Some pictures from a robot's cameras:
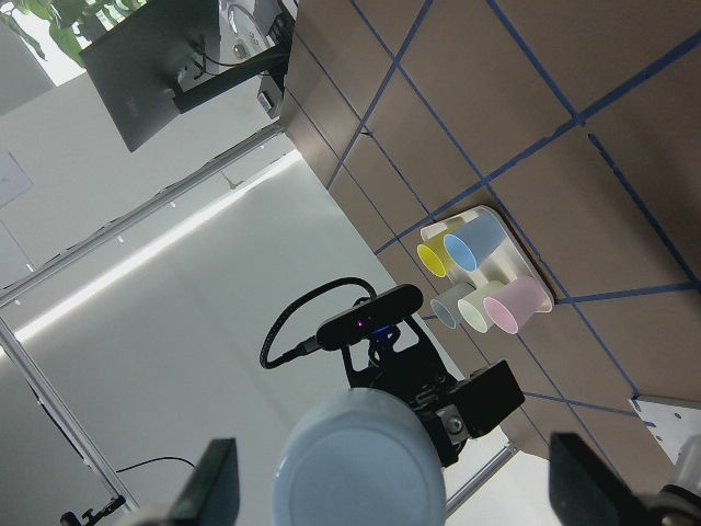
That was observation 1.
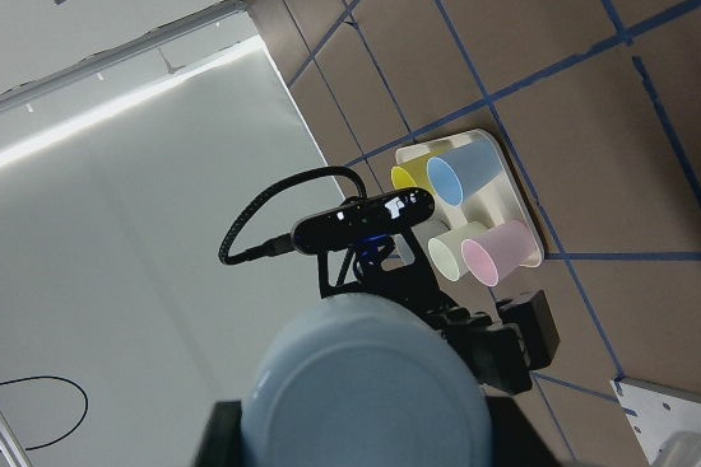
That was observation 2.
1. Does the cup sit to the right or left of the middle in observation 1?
right
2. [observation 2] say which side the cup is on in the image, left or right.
right
